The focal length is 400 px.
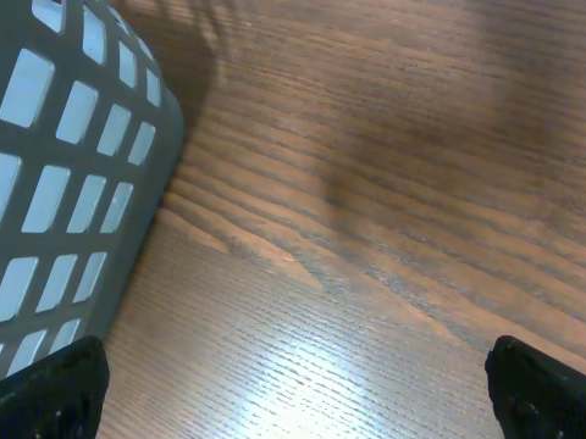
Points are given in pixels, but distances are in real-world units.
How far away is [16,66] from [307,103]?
14.6cm

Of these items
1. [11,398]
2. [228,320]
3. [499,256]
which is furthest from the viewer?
[228,320]

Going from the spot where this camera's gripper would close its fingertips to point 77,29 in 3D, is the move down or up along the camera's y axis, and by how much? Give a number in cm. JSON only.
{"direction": "up", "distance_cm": 9.8}

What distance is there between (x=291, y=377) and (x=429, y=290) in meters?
0.087

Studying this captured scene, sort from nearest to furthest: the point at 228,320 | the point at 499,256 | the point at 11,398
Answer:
the point at 11,398
the point at 499,256
the point at 228,320

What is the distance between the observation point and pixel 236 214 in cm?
23.3

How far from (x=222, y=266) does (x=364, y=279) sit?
82 mm

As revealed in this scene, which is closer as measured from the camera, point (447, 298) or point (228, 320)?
point (447, 298)

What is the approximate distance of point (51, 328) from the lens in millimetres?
177

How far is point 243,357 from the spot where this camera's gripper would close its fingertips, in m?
0.138

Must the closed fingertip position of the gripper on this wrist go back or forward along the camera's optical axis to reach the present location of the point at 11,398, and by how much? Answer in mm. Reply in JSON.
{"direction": "back", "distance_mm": 26}

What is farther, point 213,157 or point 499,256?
point 213,157

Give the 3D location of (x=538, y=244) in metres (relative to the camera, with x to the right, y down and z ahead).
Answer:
(0.119, 0.012, 0.191)

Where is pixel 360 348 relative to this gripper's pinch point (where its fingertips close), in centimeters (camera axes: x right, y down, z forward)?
(3.6, 3.4, 11.2)

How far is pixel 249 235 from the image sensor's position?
0.752 ft

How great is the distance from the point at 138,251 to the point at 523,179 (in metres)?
0.220

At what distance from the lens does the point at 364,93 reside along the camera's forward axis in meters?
0.220

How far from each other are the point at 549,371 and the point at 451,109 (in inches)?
6.45

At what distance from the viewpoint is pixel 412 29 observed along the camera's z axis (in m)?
0.216

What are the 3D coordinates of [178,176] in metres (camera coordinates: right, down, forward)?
(-0.071, -0.027, 0.245)

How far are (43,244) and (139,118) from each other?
0.230 feet

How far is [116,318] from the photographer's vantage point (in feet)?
0.807

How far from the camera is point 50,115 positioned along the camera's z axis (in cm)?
13.2

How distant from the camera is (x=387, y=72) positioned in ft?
0.713

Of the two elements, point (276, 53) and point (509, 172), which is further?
point (276, 53)

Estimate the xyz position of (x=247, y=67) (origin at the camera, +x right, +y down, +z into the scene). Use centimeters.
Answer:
(-2.8, -9.2, 24.0)

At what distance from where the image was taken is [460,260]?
199 mm
